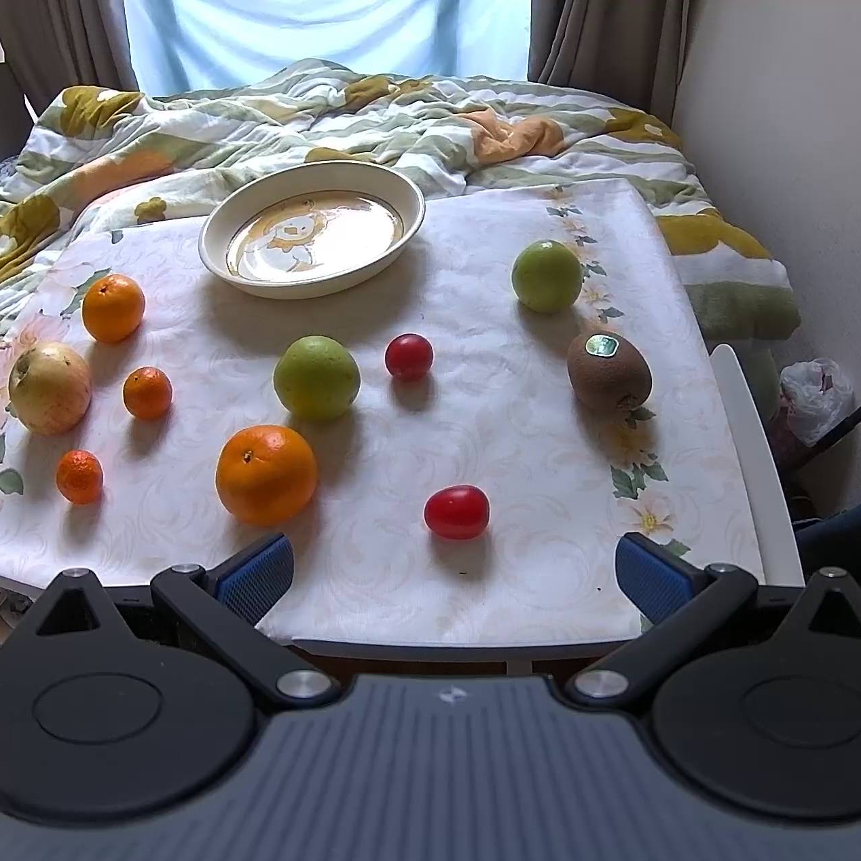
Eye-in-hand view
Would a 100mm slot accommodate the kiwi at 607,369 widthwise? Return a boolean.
true
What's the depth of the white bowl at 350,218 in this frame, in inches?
17.1
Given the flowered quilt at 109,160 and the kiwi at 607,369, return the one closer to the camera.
kiwi
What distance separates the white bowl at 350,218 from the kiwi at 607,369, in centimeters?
27.6
